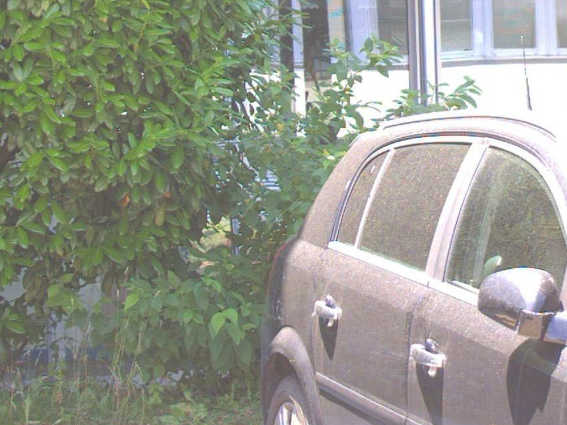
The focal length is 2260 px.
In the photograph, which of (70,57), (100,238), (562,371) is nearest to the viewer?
(562,371)

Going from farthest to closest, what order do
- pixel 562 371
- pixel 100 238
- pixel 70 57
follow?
1. pixel 100 238
2. pixel 70 57
3. pixel 562 371

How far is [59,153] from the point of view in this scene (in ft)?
32.4

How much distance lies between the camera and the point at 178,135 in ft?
32.6

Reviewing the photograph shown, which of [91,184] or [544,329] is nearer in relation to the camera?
[544,329]

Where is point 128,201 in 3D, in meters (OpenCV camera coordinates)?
(-0.72, -0.05, 10.56)

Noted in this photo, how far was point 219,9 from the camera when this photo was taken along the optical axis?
10146mm

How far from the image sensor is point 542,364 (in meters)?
5.25

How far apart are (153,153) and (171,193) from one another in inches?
9.2

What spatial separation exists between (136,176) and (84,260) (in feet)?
2.20

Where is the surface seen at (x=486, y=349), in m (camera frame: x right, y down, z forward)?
(0.51, 0.34, 5.64)

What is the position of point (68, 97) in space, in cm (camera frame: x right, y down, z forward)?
(-94, -50, 986)

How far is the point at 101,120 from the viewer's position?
32.4 ft

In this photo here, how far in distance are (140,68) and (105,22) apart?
11.6 inches

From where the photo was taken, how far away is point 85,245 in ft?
33.7

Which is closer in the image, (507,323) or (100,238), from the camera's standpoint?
(507,323)

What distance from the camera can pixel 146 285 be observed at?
10.6 metres

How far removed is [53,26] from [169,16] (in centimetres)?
58

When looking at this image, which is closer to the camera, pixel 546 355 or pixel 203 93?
pixel 546 355

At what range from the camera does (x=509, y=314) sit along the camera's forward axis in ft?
17.3

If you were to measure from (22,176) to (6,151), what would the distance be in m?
0.21

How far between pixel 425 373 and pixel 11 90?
4.23 metres

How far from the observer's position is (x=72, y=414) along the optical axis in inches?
393
